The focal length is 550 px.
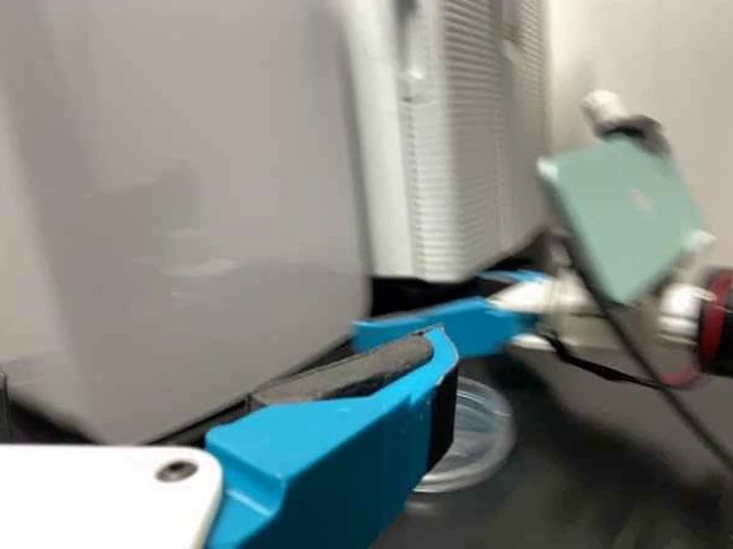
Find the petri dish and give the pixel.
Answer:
[480,438]

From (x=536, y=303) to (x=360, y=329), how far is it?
0.124 m

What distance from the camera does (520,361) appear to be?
1.452 feet

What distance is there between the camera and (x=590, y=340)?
1.128 feet

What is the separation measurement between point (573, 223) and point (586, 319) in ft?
0.360

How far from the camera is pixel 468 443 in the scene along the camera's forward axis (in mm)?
336

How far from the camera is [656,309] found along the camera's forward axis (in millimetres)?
307

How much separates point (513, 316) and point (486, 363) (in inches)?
3.33

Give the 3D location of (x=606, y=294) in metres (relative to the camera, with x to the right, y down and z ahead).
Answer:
(0.107, 0.009, 0.248)

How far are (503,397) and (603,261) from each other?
0.164 metres

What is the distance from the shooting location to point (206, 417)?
392 millimetres

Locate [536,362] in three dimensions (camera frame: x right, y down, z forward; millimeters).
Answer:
(134, 70, 438)

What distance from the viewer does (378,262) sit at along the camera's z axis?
0.583 metres

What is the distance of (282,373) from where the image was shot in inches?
17.77

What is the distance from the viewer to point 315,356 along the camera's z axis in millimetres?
486
